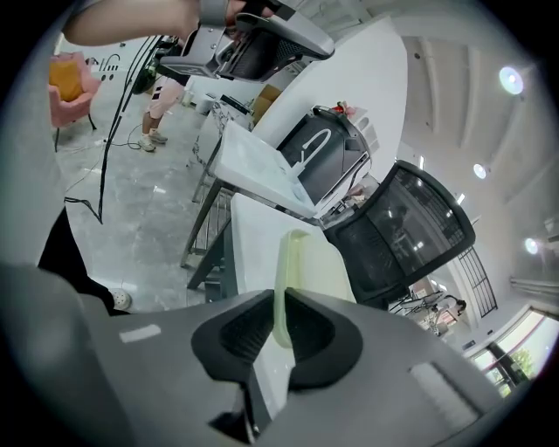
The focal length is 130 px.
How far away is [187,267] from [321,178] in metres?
1.166

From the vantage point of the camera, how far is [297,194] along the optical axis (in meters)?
0.636

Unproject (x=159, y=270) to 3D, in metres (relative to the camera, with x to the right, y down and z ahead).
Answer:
(-0.715, 0.275, 0.603)

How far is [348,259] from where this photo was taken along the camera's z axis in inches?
23.91

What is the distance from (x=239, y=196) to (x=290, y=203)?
256mm

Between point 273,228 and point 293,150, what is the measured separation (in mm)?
964

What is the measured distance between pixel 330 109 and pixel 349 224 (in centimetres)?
83.5

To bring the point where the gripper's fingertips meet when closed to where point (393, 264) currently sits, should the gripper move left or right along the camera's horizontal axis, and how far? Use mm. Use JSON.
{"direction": "right", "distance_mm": 517}

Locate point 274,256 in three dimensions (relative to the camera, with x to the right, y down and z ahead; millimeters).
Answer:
(-10, 68, 273)

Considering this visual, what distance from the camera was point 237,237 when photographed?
0.249 metres

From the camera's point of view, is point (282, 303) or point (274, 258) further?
point (274, 258)

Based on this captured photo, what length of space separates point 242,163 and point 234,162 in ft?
0.203

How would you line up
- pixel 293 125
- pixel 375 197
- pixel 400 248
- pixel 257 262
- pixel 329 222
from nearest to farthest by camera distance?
1. pixel 257 262
2. pixel 400 248
3. pixel 375 197
4. pixel 293 125
5. pixel 329 222

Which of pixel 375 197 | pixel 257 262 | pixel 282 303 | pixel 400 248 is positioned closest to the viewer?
pixel 282 303

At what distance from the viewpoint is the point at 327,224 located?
6.913 ft

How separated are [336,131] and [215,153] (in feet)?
2.906

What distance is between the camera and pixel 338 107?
0.724 meters

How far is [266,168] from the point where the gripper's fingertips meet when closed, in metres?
0.622

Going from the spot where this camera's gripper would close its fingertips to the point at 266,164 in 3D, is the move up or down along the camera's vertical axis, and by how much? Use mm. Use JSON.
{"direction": "up", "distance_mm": 369}

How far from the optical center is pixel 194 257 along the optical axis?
0.811 meters

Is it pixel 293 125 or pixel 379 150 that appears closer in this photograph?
pixel 293 125

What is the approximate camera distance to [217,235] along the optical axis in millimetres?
382

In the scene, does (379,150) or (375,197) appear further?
(379,150)

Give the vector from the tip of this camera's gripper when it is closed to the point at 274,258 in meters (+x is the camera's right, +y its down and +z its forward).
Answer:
(-0.003, 0.019, 0.163)

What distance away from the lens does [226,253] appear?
0.290 metres

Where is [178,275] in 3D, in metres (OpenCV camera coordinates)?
(-0.623, 0.317, 0.671)

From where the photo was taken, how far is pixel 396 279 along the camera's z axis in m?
0.444
